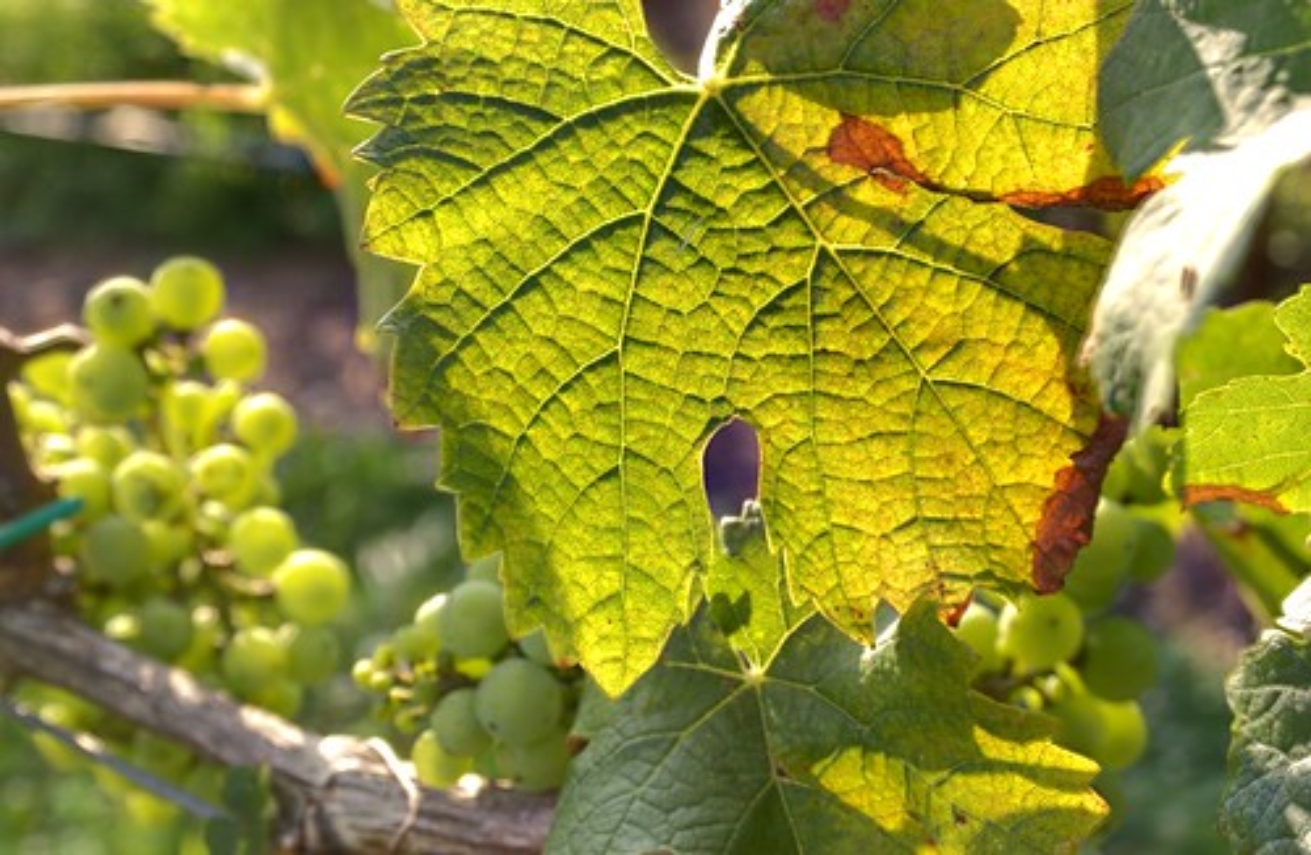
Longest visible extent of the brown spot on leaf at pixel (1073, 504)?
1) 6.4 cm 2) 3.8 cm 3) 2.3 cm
3) 2.3 cm

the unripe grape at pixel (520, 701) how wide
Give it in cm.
1.3 cm

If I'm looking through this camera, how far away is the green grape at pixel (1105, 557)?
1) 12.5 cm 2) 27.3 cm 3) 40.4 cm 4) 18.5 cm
3) 40.4 cm

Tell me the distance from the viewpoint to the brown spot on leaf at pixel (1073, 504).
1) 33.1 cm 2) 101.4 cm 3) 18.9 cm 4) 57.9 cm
1) 33.1 cm

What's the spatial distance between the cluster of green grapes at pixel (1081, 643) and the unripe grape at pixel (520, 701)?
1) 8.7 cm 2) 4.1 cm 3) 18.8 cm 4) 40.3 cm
1) 8.7 cm

